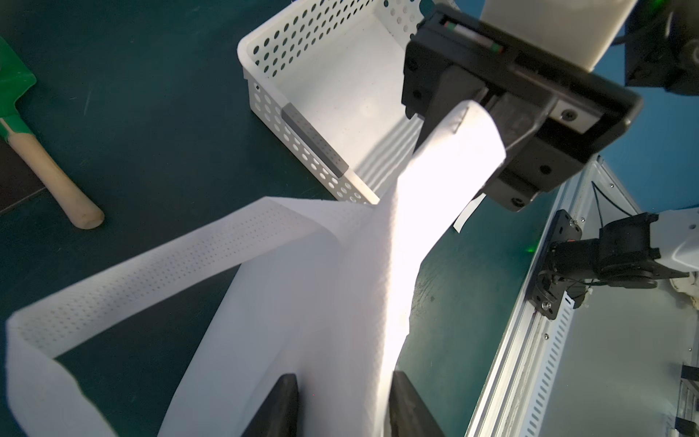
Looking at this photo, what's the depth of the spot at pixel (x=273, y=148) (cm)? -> 29.5 cm
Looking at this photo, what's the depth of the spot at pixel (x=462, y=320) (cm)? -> 36.3 cm
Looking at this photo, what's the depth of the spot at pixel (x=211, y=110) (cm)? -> 27.6 cm
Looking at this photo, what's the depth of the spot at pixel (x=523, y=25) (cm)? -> 10.9 cm
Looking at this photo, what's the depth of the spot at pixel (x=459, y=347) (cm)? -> 35.6 cm
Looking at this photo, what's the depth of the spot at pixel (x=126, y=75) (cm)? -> 25.2 cm
